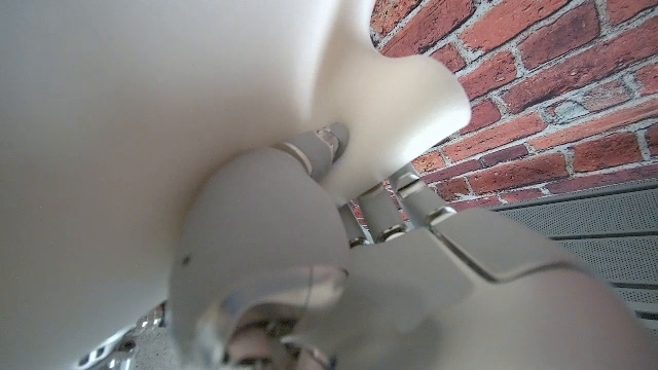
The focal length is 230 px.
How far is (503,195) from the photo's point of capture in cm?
60.7

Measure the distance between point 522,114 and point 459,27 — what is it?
0.704 ft

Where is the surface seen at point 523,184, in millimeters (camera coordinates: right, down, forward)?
(488, -14, 560)

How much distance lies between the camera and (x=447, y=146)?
0.566 metres

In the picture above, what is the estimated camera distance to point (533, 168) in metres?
0.533

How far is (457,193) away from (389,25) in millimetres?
479

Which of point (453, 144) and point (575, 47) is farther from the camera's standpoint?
point (453, 144)

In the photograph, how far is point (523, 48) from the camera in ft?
1.201

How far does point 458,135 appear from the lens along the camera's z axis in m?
0.532

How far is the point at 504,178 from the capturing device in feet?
1.904

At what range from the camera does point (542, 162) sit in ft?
1.703

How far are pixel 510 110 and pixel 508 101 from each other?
0.073 ft

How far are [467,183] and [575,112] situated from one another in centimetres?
26.1

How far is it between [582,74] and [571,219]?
1091 millimetres

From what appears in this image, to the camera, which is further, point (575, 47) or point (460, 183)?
point (460, 183)

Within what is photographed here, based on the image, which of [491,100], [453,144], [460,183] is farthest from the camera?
[460,183]

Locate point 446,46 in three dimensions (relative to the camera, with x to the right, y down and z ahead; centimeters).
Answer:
(21.5, -23.1, 40.0)

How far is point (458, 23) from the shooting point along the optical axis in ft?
1.209

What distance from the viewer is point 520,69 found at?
0.389 metres

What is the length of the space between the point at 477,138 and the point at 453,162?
0.093 meters

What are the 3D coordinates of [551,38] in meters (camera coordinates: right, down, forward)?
(0.342, -0.210, 0.344)

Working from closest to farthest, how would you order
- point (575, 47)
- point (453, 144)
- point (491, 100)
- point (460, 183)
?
1. point (575, 47)
2. point (491, 100)
3. point (453, 144)
4. point (460, 183)
